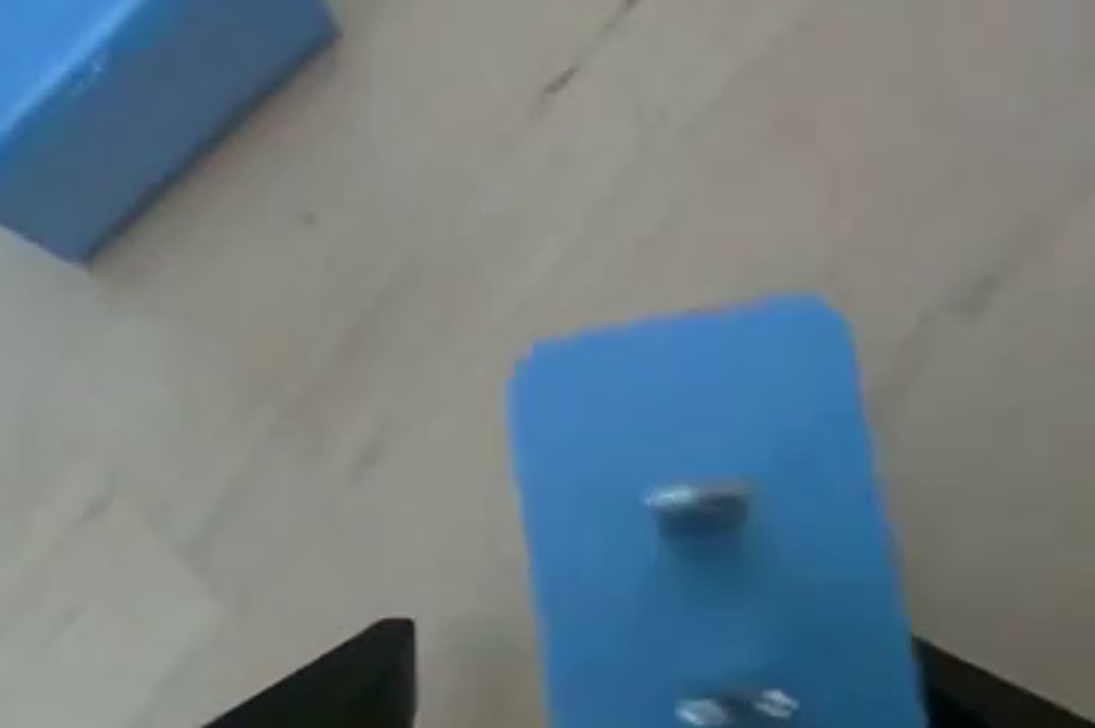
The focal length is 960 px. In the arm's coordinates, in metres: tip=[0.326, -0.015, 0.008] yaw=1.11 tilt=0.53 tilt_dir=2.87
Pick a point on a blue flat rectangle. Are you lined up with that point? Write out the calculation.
Blue flat rectangle: at (726, 619)
Spot straight below the gripper: (630, 661)
Error right in the image ≈ 0.008 m
Error up in the image ≈ 0.003 m
Image right, in the arm's axes = (cos(yaw), sin(yaw)) = (cos(1.11), sin(1.11)) = (0.445, 0.896)
Image up, in the arm's axes = (-sin(yaw), cos(yaw)) = (-0.896, 0.445)
Move = error right * image right + error up * image up = 0.008 * (0.445, 0.896) + 0.003 * (-0.896, 0.445) = (0.001, 0.009) m
New position = tip + move = (0.326, -0.015) + (0.001, 0.009) = (0.327, -0.006) m
Distance to move = sqrt(0.001^2 + 0.009^2) = 0.009 m
Lined up (within 0.02 m)? 0.009 < 0.02, so yes
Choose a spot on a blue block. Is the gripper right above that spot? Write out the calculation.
Blue block: at (57, 72)
Spot straight below the gripper: (630, 661)
Error right in the image ≈ -0.070 m
Error up in the image ≈ 0.072 m
Image right, in the arm's axes = (cos(yaw), sin(yaw)) = (cos(1.11), sin(1.11)) = (0.445, 0.896)
Image up, in the arm's axes = (-sin(yaw), cos(yaw)) = (-0.896, 0.445)
Move = error right * image right + error up * image up = -0.070 * (0.445, 0.896) + 0.072 * (-0.896, 0.445) = (-0.096, -0.031) m
New position = tip + move = (0.326, -0.015) + (-0.096, -0.031) = (0.230, -0.046) m
Distance to move = sqrt((-0.096)^2 + (-0.031)^2) = 0.101 m
Lined up (within 0.02 m)? 0.101 >= 0.02, so no
